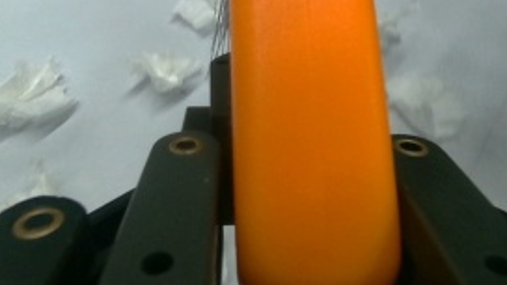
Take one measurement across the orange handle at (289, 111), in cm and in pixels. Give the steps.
Physical span: about 2.9 cm
Endpoints: (231, 116), (386, 105)
Apparent span = sqrt((386 - 231)^2 + (116 - 105)^2) = 155 px
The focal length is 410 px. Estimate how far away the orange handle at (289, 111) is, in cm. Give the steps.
Distance from the camera = focal length * physical span / apparent span = 410 * 2.9 / 155 = 7.7 cm
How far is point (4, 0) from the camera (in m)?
0.27
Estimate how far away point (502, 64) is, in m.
0.29
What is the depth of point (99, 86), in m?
0.23
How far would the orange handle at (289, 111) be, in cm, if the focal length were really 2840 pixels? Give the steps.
Distance from the camera = focal length * physical span / apparent span = 2840 * 2.9 / 155 = 53.1 cm
